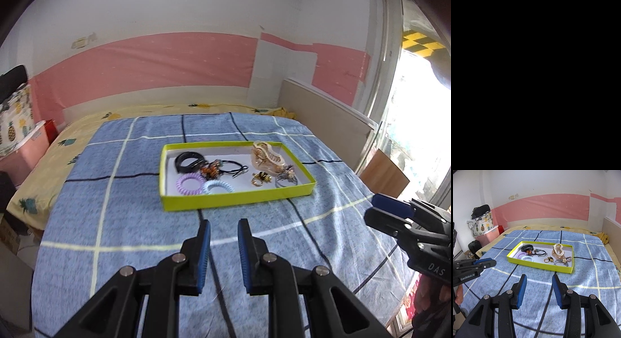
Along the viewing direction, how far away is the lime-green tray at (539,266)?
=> Approximately 0.294 m.
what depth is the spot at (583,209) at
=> 1.019 m from the camera.
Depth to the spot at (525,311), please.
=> I'd say 0.174 m.
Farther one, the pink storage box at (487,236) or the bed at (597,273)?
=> The pink storage box is the more distant one.
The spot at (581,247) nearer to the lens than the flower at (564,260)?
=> no
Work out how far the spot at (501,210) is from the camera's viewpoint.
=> I'd say 1.585 m.
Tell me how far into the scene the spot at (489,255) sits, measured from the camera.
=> It's roughly 0.429 m from the lens.
